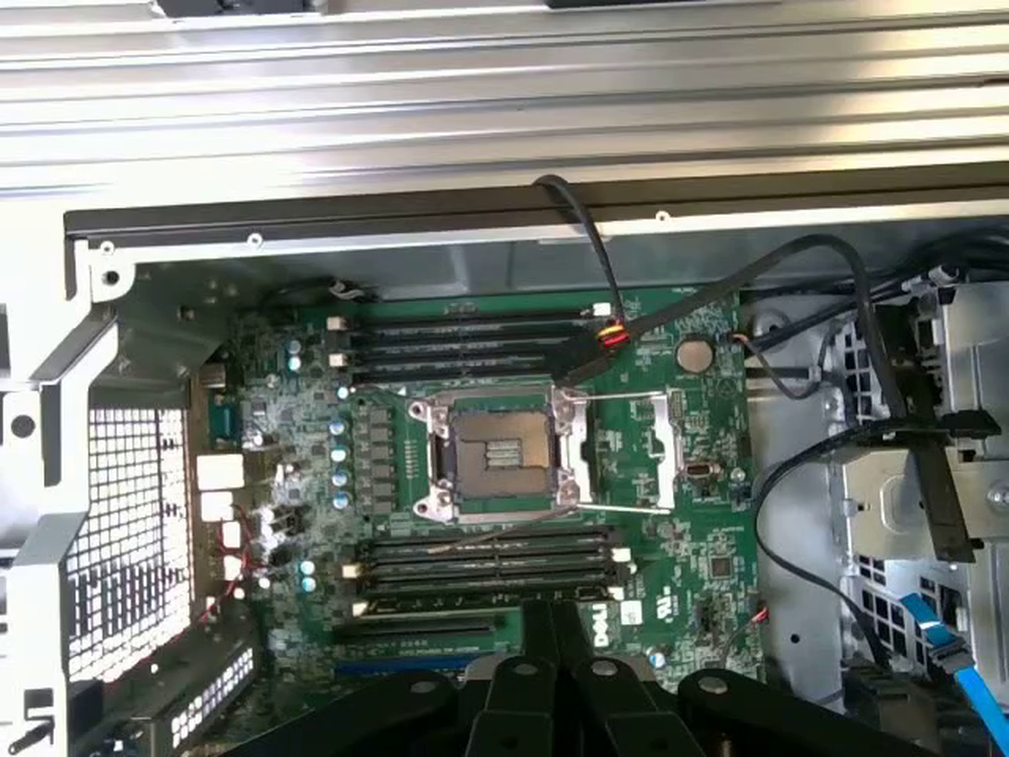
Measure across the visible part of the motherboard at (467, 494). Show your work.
Actual size ≈ 28.8 cm
Edges: (245, 502), (749, 484)
Apparent size = √((749 − 245)² + (502 − 484)²) = 504 px
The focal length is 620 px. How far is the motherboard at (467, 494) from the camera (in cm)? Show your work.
Distance from the camera = focal length × actual size ÷ apparent size = 620 × 28.8 ÷ 504 = 35.4 cm
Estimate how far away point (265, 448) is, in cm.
35.4
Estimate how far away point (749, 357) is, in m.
0.374
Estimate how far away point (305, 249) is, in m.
0.210
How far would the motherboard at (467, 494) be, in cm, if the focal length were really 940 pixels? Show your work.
Distance from the camera = focal length × actual size ÷ apparent size = 940 × 28.8 ÷ 504 = 53.7 cm
